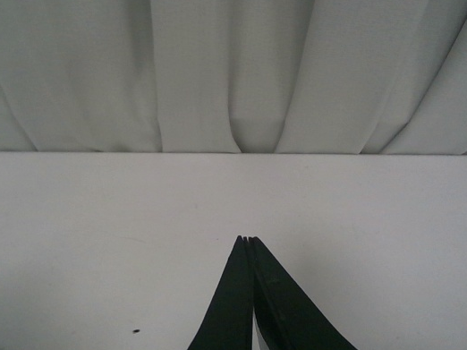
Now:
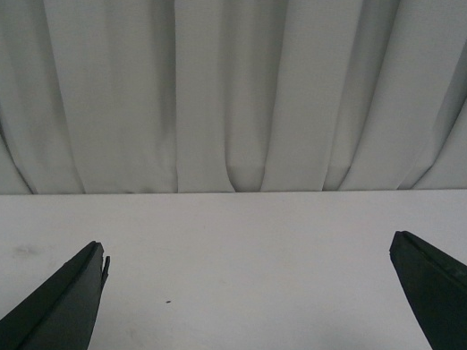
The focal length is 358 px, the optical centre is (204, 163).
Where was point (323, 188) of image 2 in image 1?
[362, 150]
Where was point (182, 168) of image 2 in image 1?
[166, 121]
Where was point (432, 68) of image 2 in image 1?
out of view
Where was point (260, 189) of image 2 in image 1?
[276, 149]
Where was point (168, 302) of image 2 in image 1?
[136, 331]
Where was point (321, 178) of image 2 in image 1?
[363, 139]
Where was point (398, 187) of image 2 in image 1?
[465, 152]
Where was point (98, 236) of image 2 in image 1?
[44, 218]
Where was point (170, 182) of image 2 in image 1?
[151, 137]
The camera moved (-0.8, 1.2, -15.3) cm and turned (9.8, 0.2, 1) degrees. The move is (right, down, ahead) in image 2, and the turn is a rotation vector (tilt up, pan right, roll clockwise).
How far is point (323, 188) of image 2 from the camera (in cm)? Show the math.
Match in image 1: (362, 150)
Lens distortion: small
Corrected for the turn = (362, 150) rotated by (-9.8, -0.2, -1) degrees = (362, 209)
Disparity in x = 362 - 323 = 39 px
Pixels from centre = 362 - 204 = 158 px
Depth = (focal length × move right - pixels from centre × move ahead) / disparity = (358 × (-0.8) - 158 × (-15.3)) / 39 = (-286.4 - (-2417.4)) / 39 = 2131 / 39 = 54.6 cm
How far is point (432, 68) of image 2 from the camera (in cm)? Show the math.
Match in image 1: out of view, so can't triangulate
Depth ≈ 39.3 cm
